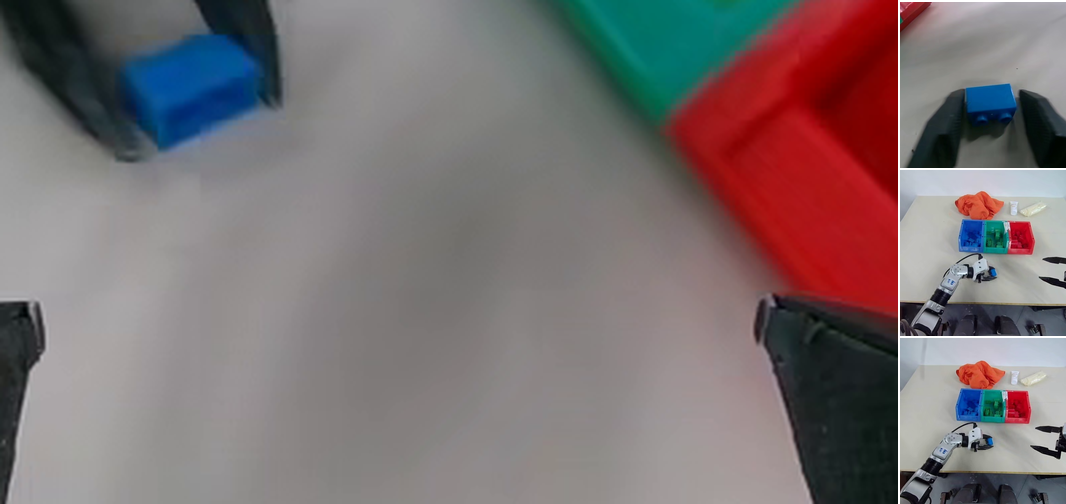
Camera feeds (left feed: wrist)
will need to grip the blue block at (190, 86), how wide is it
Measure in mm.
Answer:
Maybe 23 mm.
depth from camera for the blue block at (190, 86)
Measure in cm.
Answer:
It's about 26 cm away.
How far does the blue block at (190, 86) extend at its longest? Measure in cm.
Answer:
I'd put the blue block at (190, 86) at 3 cm.
